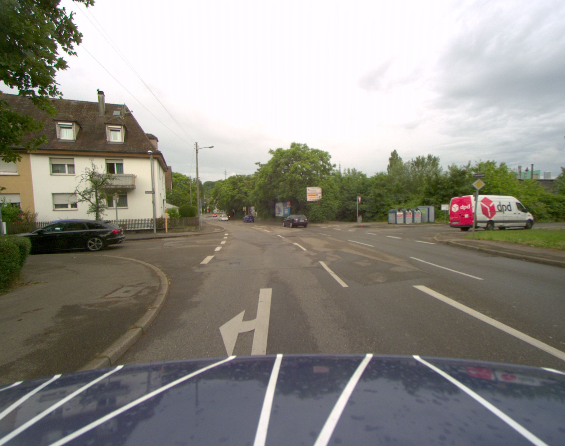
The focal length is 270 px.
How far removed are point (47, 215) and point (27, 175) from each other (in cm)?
333

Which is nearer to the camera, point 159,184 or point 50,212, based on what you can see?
point 50,212

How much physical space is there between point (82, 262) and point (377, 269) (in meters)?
9.98

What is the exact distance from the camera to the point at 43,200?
68.8 ft

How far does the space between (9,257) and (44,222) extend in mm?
20947

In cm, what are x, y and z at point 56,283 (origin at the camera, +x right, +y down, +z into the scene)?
(-554, 148, 650)

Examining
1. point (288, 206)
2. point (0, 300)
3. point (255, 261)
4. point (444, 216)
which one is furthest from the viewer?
point (288, 206)

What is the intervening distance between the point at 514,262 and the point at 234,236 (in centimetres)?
1566

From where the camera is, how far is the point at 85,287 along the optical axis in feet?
20.0

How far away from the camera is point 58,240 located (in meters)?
11.7

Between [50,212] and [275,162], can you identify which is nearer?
[50,212]

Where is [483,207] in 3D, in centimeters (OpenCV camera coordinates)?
(1395, -110, 1848)

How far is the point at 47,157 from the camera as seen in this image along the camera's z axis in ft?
68.5

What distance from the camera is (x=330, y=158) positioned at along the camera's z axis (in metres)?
36.4

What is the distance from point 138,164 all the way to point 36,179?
7.35 meters

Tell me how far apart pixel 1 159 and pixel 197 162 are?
25.5 meters

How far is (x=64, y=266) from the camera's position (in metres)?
8.63

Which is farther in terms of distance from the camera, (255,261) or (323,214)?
(323,214)

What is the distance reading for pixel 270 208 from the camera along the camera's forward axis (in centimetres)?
5095

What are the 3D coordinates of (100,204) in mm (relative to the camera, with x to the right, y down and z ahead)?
(-13715, -1422, 19935)

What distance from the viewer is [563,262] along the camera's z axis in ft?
26.2

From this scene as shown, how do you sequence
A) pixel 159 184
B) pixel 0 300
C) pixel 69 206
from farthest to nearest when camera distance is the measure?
pixel 159 184 > pixel 69 206 > pixel 0 300

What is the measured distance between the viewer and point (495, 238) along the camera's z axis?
13.3m
